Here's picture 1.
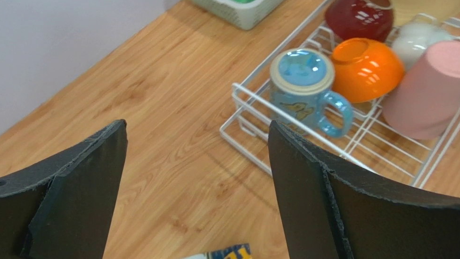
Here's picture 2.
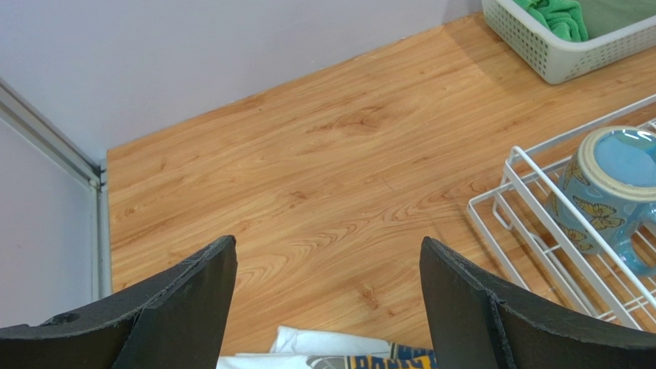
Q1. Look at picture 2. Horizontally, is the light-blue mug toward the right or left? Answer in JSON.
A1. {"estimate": "right"}

